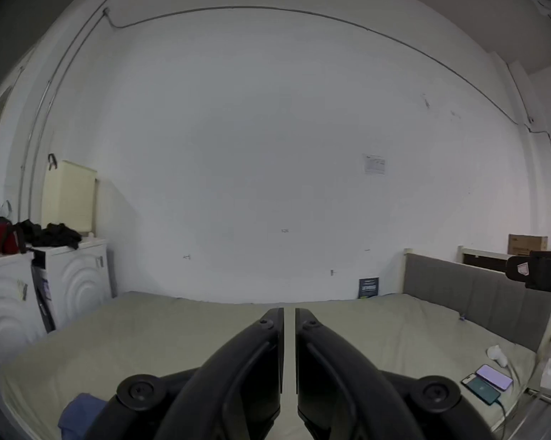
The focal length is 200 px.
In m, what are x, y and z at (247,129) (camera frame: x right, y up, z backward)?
(-0.199, 0.618, -1.295)

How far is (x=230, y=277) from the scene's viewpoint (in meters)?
1.272

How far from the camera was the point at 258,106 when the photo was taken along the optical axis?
130.1 cm

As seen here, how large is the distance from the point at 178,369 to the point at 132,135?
1.536 m

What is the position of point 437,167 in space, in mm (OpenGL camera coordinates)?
(1486, 499, -1427)

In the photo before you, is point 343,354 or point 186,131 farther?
point 186,131

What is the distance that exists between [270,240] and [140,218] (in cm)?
92.5

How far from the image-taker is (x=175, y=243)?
1246 millimetres

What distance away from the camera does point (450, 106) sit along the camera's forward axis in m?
1.452

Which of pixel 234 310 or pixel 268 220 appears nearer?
pixel 234 310

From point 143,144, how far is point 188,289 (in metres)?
1.091

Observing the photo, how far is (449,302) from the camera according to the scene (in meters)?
0.806

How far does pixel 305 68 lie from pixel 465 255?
2.317 metres

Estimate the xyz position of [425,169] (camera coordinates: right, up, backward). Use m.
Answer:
(1.312, 0.457, -1.415)

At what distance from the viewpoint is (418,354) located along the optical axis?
1.795 feet

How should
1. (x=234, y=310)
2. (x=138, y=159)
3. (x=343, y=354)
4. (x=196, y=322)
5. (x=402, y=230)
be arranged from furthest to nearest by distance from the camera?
(x=402, y=230), (x=138, y=159), (x=234, y=310), (x=196, y=322), (x=343, y=354)

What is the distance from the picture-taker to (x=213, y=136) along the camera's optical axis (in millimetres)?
1274

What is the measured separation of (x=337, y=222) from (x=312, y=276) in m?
0.403

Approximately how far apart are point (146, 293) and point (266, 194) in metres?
1.069

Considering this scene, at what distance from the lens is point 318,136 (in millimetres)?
1341

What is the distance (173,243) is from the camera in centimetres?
124.5

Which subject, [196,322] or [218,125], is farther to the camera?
[218,125]

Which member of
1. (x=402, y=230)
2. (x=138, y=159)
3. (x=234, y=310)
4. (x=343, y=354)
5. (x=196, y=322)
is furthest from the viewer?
(x=402, y=230)
